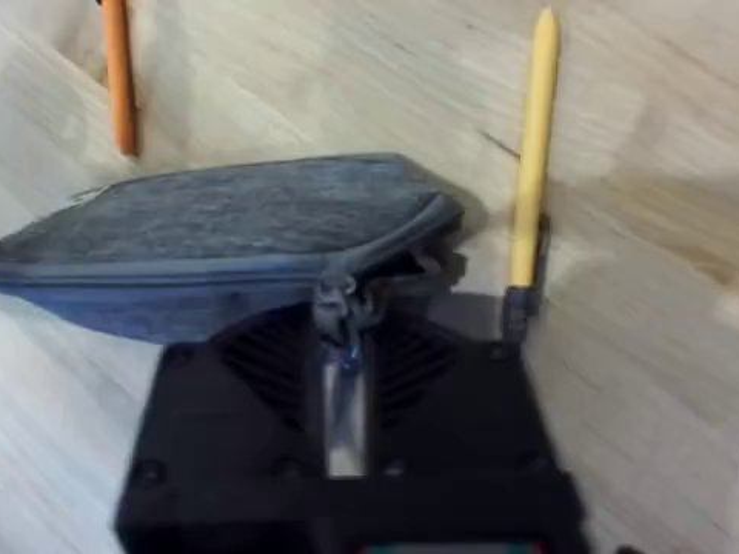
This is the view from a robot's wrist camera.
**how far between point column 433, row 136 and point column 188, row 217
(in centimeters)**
about 11.3 cm

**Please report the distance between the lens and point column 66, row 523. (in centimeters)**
about 34.4 cm

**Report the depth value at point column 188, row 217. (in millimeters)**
about 221 mm

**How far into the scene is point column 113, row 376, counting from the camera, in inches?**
about 12.7 in

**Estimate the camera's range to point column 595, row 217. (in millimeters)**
about 238 mm

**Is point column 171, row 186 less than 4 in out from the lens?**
no

